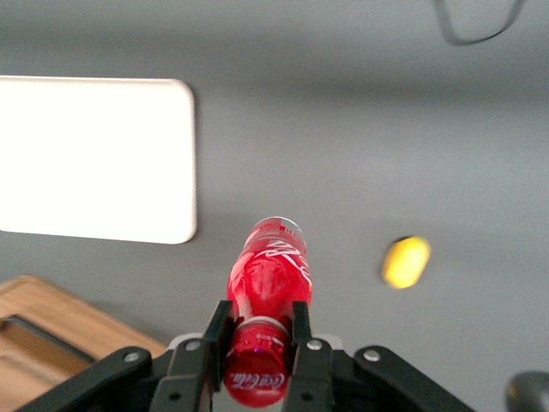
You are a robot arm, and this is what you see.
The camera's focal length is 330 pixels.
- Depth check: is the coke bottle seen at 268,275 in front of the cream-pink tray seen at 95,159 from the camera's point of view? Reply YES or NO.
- YES
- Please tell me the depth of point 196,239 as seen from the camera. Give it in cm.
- 55.7 cm
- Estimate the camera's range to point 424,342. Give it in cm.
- 55.9 cm
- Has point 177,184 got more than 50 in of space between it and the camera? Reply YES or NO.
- NO
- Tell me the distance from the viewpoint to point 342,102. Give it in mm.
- 487 mm
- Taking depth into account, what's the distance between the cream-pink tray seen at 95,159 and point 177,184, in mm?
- 142 mm
